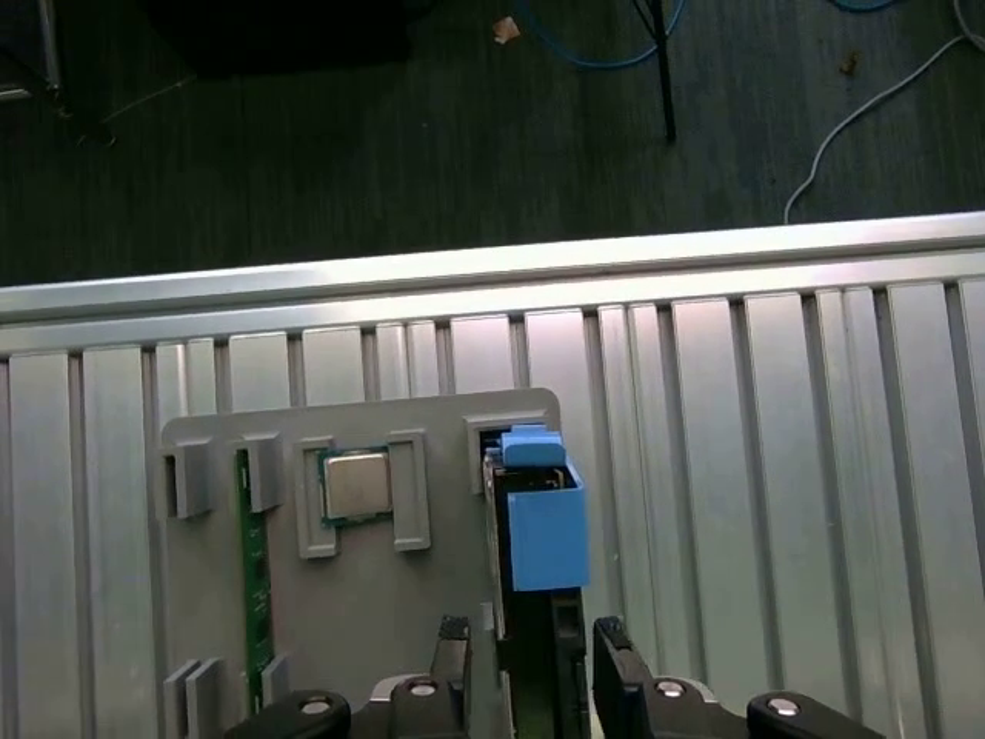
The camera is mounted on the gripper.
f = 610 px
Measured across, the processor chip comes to 3.2 cm.
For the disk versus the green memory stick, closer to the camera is the disk.
